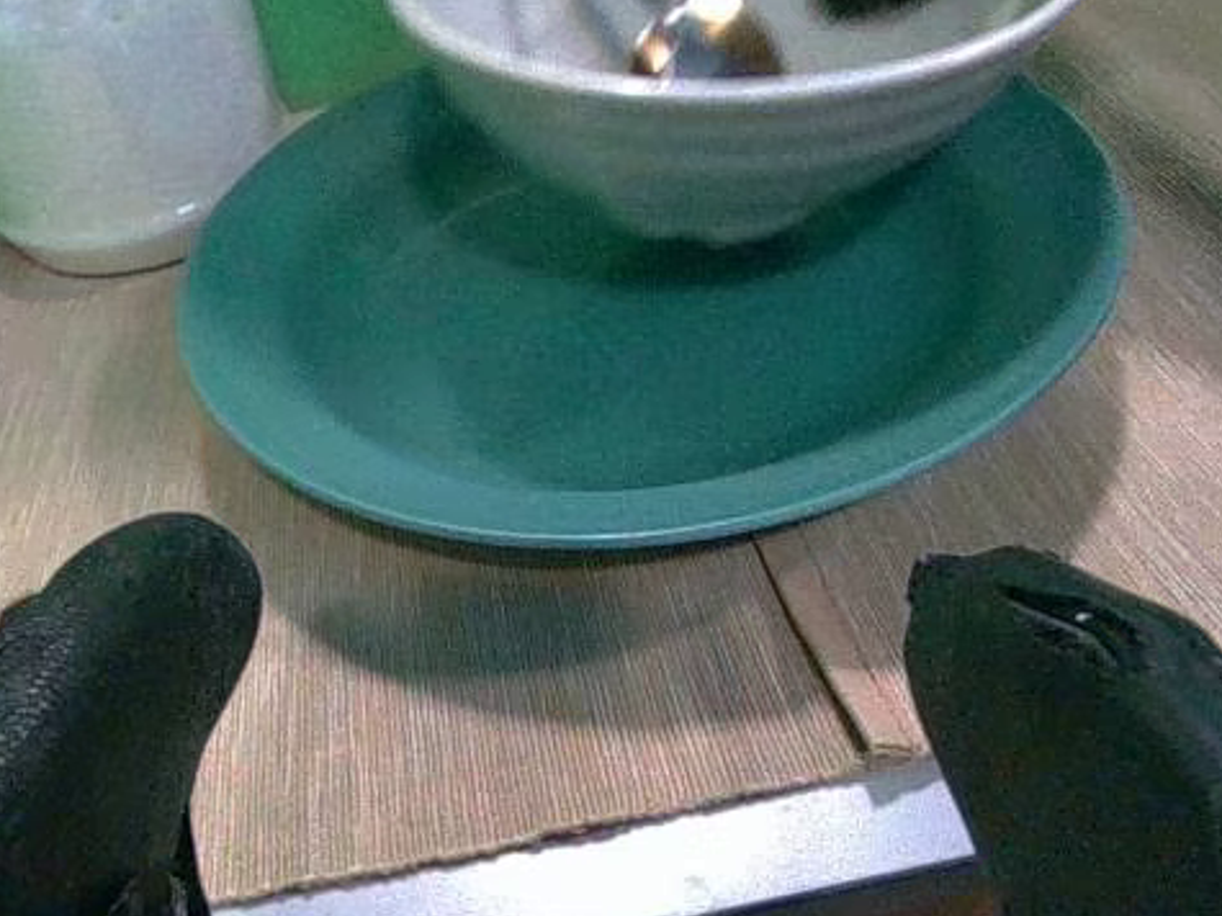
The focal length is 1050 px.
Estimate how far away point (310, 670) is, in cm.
22.0
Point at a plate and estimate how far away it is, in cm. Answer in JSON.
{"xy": [505, 369], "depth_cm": 26.9}
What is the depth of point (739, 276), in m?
0.277
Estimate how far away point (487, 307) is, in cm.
28.7
